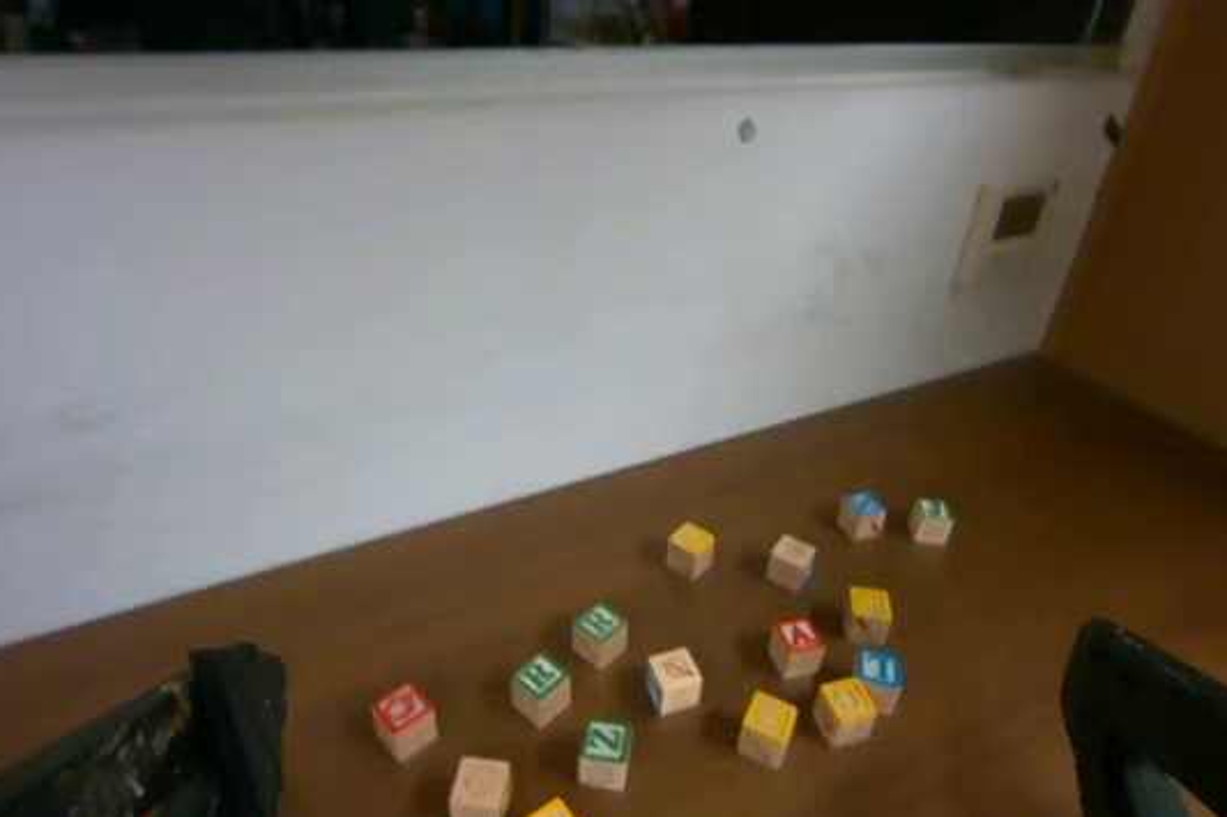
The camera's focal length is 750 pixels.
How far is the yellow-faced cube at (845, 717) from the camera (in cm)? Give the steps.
True span ≈ 4.1 cm
Endpoints: (837, 682), (852, 743)
Apparent span = √((852 - 837)² + (743 - 682)²) = 63 px
Distance = focal length · true span / apparent span = 750 · 4.1 / 63 = 48.8 cm
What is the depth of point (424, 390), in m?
0.62
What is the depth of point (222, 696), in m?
0.07
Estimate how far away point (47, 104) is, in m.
0.41
